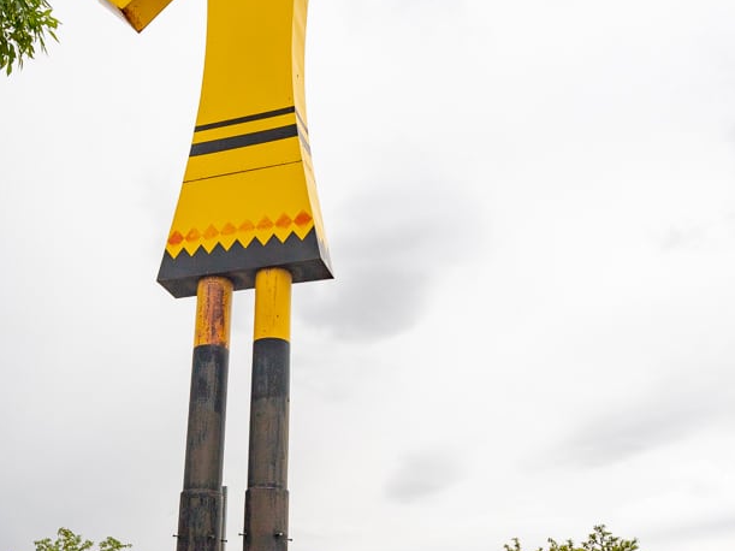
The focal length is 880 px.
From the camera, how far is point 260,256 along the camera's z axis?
6.66m

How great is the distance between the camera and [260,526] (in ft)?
19.6

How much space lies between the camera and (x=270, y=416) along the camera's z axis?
6.33 meters

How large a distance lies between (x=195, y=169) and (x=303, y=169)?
0.95m

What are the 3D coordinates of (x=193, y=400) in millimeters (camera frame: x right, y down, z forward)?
(-1332, 943, 6520)

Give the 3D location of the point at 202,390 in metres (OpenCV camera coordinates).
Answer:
(-1.26, 0.87, 6.53)

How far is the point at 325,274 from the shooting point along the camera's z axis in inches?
267

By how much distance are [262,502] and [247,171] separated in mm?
2580

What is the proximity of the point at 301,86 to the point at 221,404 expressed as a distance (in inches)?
108

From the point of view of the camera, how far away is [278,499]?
610cm

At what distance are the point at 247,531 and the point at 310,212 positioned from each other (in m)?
2.38

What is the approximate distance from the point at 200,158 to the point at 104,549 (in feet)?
97.6

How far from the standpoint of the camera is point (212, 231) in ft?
22.5

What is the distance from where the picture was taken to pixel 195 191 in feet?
23.2

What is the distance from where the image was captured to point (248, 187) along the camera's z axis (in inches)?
272

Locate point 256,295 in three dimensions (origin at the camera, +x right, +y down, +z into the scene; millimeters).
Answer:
(-877, 159, 6770)

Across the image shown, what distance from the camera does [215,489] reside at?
6306 mm
